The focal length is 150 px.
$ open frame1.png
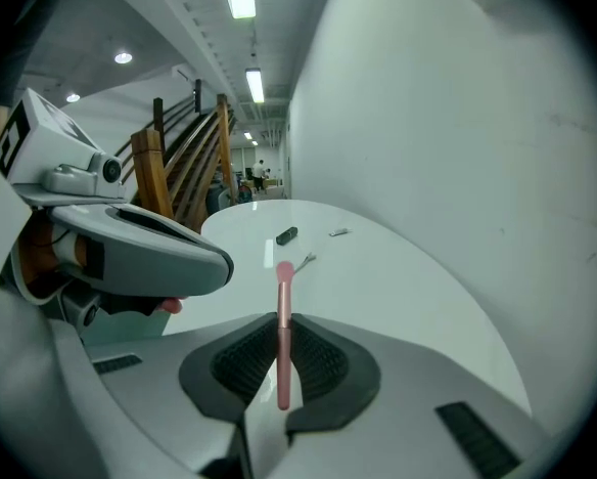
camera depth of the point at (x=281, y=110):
312.4 centimeters
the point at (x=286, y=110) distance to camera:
307.1 centimeters
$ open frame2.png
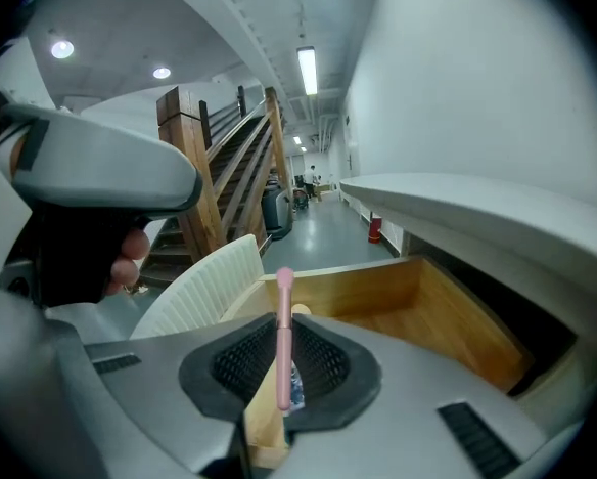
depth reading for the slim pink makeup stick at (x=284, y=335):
9.9 centimeters
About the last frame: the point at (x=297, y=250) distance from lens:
184.2 centimeters
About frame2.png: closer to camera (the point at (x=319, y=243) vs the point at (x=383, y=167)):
The point at (x=383, y=167)
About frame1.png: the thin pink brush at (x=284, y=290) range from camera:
12.5 centimeters
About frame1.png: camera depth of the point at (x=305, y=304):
21.3 centimeters
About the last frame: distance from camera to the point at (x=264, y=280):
24.0 centimeters
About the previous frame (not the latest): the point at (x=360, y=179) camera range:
61.2 centimeters
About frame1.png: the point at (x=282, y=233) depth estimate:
38.2 centimeters
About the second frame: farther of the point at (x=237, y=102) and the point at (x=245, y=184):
The point at (x=237, y=102)
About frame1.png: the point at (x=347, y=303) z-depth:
21.3 centimeters
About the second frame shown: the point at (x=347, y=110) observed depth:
230.5 centimeters
